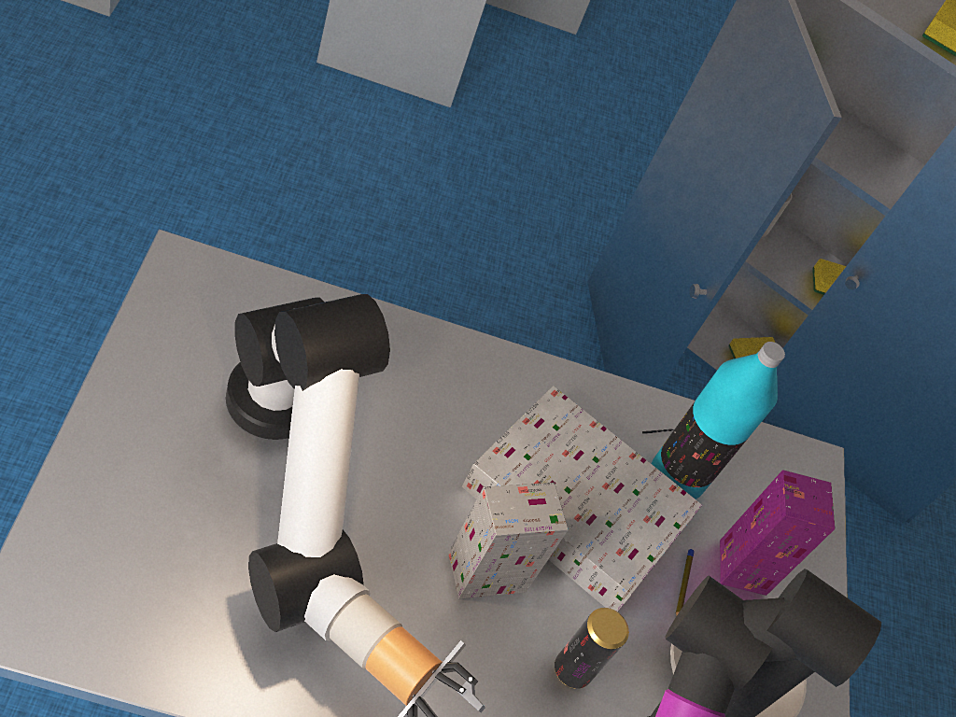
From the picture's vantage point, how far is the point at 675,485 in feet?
5.574

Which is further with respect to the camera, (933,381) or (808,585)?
(933,381)

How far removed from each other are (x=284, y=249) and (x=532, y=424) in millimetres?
1170

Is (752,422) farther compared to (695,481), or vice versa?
(695,481)

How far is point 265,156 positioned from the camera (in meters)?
2.849

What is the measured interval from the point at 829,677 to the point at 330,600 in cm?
54.9

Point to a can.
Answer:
(591, 648)

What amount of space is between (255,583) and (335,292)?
1.770 ft

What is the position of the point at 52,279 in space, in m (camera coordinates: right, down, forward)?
(-0.870, -0.161, 2.482)

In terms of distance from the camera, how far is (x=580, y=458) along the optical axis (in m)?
1.681

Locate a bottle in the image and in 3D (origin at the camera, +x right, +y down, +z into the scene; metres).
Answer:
[721, 420], at (0.324, 0.083, 1.614)

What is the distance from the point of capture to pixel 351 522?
159.7 centimetres

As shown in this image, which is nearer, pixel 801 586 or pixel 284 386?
pixel 801 586

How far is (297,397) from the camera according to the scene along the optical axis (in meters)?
1.409

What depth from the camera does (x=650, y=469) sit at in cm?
170.4

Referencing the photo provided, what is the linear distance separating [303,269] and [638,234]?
2.412ft

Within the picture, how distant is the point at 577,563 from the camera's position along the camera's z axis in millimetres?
1608

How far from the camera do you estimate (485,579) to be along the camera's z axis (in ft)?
5.048

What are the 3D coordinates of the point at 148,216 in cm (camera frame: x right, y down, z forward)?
(-71.8, -31.1, 264.8)
